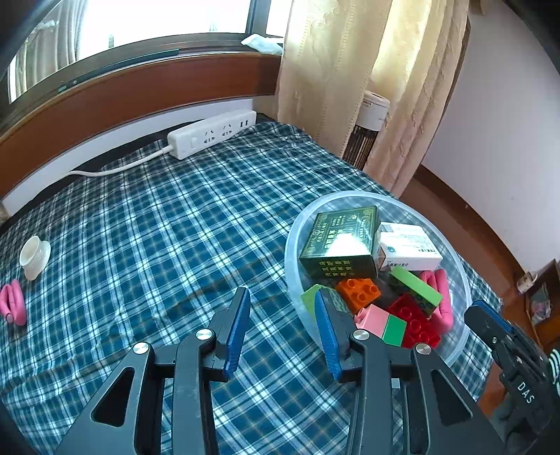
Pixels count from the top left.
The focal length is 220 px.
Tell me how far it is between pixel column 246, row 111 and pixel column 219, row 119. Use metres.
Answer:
0.070 meters
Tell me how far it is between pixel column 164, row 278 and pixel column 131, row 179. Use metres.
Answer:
0.192 meters
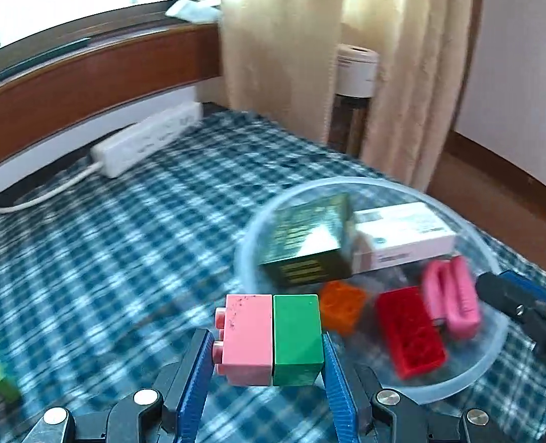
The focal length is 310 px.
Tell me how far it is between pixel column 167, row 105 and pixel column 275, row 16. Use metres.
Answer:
0.252 meters
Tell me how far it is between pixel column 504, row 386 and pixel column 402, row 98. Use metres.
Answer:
1.040 meters
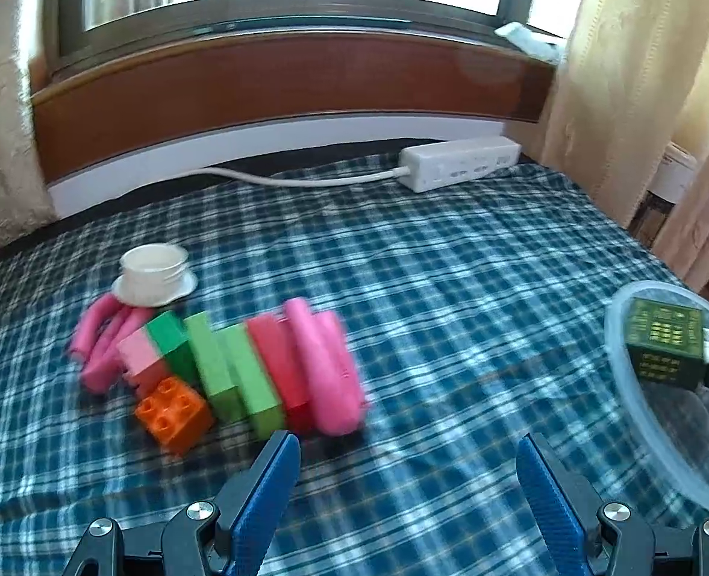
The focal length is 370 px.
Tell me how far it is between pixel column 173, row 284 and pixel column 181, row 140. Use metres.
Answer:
0.237 meters
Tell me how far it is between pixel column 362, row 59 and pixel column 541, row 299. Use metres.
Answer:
0.343 meters
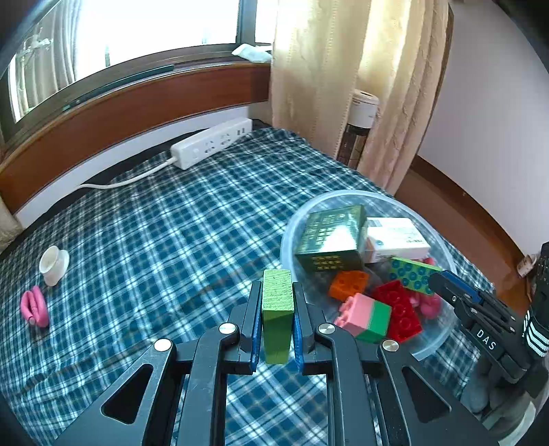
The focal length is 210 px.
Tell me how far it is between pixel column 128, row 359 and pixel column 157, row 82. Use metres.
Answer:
0.452 meters
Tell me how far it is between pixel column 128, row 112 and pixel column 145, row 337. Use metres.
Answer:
0.399 meters
